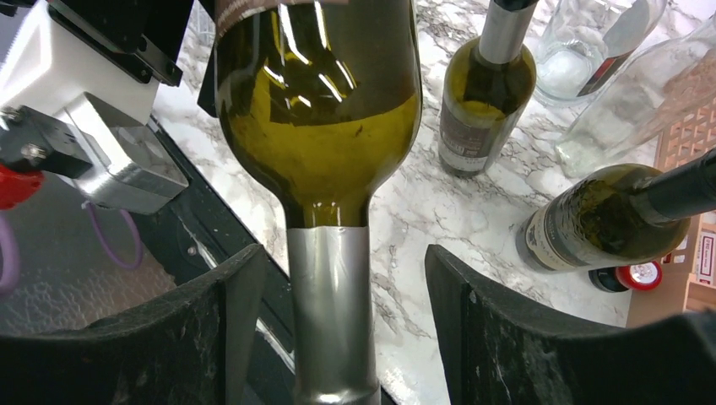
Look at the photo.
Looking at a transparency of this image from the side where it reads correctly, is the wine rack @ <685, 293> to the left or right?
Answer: right
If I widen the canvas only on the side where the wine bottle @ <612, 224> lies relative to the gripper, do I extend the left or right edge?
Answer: right
